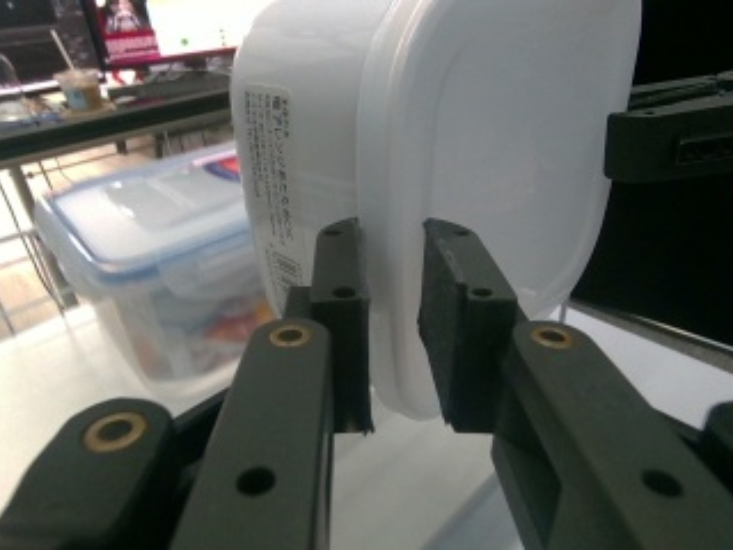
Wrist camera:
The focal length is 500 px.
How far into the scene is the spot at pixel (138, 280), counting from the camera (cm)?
17.6 centimeters
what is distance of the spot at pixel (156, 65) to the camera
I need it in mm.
1541 millimeters
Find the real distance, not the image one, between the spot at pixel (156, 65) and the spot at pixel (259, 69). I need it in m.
1.630 meters
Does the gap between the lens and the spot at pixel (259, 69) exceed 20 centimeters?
no
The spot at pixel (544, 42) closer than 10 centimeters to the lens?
no
